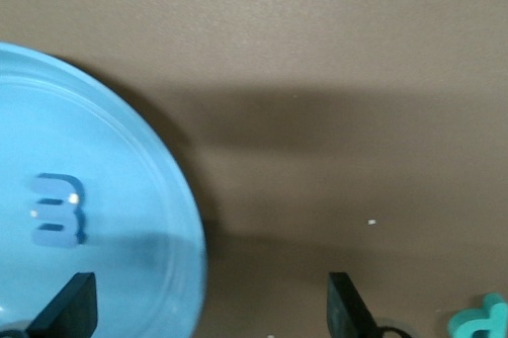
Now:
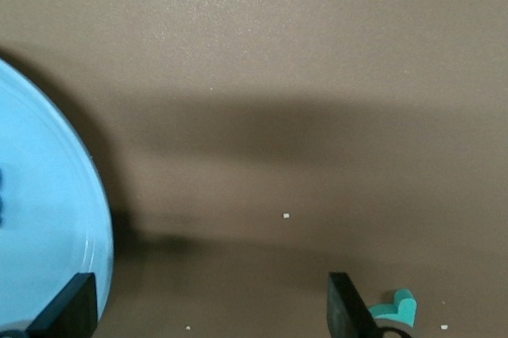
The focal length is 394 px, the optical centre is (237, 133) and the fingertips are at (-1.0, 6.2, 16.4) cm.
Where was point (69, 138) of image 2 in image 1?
[150, 149]
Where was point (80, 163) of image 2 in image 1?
[161, 174]
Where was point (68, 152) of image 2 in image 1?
[149, 164]
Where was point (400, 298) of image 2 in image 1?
[493, 302]
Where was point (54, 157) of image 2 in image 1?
[135, 170]
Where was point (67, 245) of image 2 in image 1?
[149, 258]
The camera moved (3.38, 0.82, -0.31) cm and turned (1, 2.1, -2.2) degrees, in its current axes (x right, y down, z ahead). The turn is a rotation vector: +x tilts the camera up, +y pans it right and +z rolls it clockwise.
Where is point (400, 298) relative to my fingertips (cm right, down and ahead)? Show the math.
Match in image 1: (493, 302)
Lens distortion: small
With the camera's turn undone = (493, 302) rotated by (-1, -2.1, 2.2) degrees = (468, 316)
Disparity in x = 468 - 400 = 68 px
Pixels from centre = 468 - 237 = 231 px
Depth = (focal length × move right - pixels from centre × move ahead) / disparity = (394 × 3.38 - 231 × (-0.31)) / 68 = (1331.72 - (-71.61)) / 68 = 1403.33 / 68 = 20.6 cm
Right of the camera = (x - centre x) × depth / focal length = (400 - 237) × 20.6 / 394 = 8.5 cm
Down from the camera = (y - centre y) × depth / focal length = (298 - 133) × 20.6 / 394 = 8.6 cm
From the fingertips = (right, down, depth) - fingertips = (8.5, 8.6, 20.6) - (-1.0, 6.2, 16.4) = (9.5, 2.4, 4.2) cm
If I closed now, would that point be between the fingertips? no
